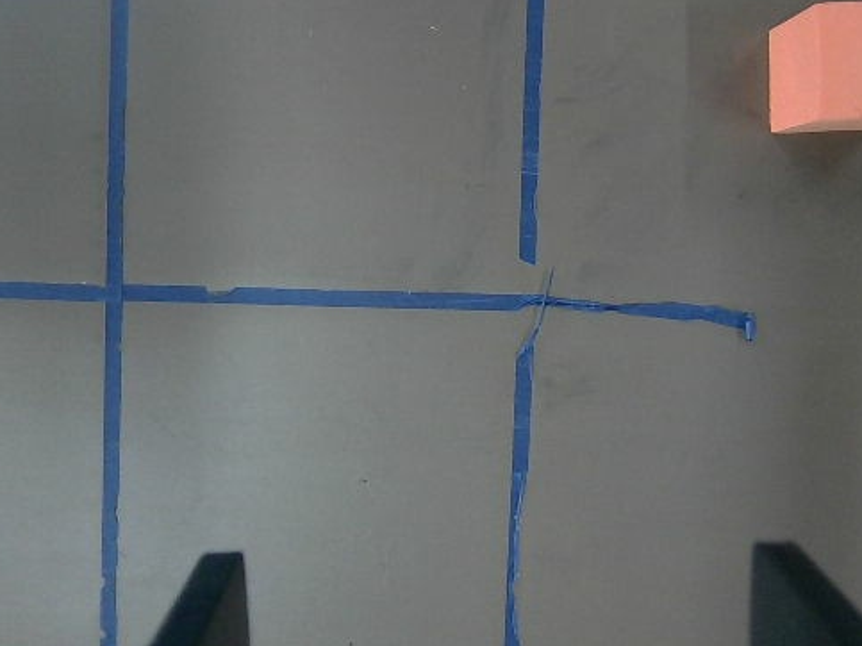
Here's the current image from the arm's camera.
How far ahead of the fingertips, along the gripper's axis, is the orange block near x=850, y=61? Estimated 285 mm.
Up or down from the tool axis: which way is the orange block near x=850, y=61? Move the gripper up.
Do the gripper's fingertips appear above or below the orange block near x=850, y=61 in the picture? The gripper's fingertips appear below the orange block near x=850, y=61 in the picture.
